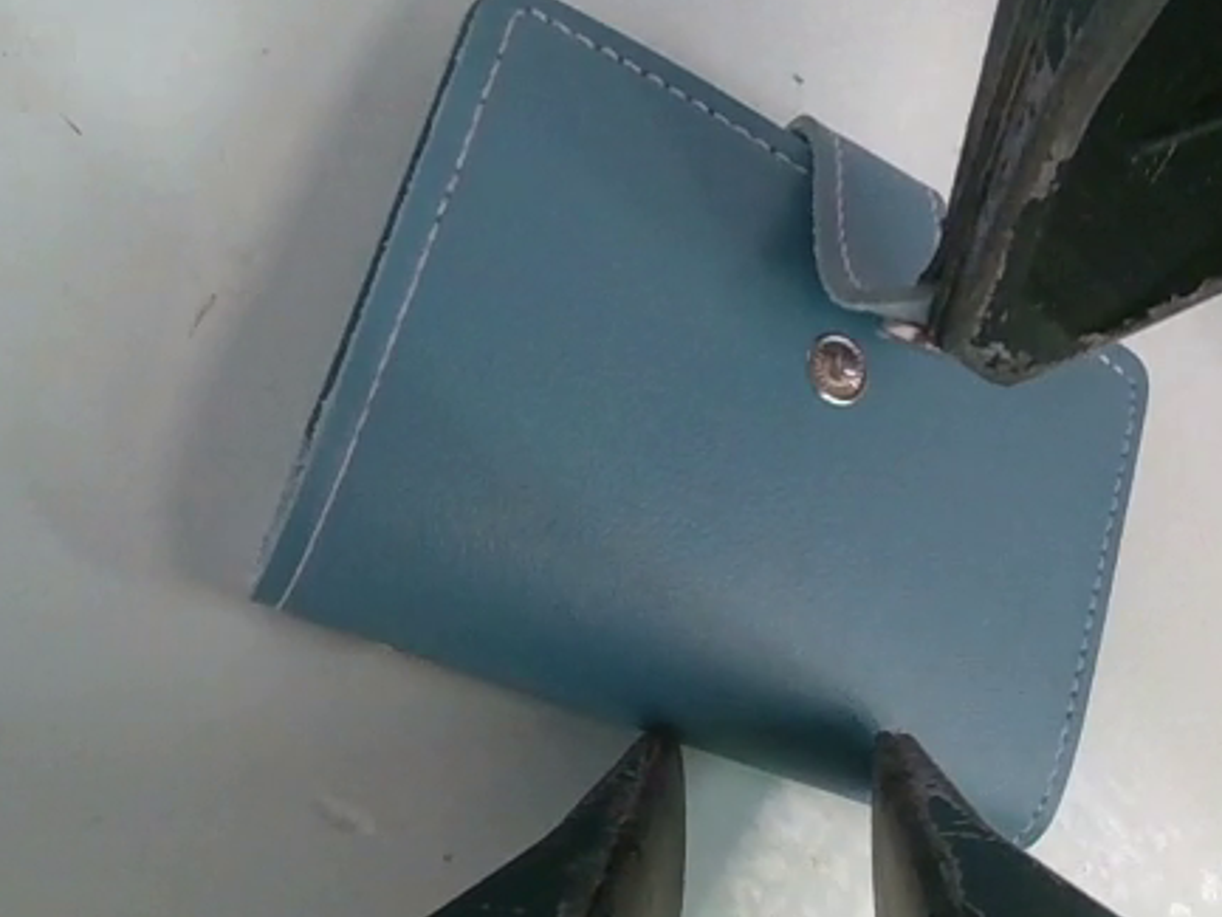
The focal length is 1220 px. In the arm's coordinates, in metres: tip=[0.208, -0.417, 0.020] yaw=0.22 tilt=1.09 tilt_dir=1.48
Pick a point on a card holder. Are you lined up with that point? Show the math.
Card holder: at (777, 574)
Spot straight below the gripper: (775, 758)
Error right in the picture: about -0.003 m
Error up in the picture: about 0.022 m
Picture right, in the arm's axes = (cos(yaw), sin(yaw)) = (cos(0.22), sin(0.22)) = (0.976, 0.218)
Picture up, in the arm's axes = (-sin(yaw), cos(yaw)) = (-0.218, 0.976)
Move = error right * picture right + error up * picture up = -0.003 * (0.976, 0.218) + 0.022 * (-0.218, 0.976) = (-0.008, 0.021) m
Target = tip + move = (0.208, -0.417) + (-0.008, 0.021) = (0.200, -0.396) m
Length of the move = sqrt((-0.008)^2 + 0.021^2) = 0.022 m
Lined up (within 0.02 m)? 0.022 >= 0.02, so no
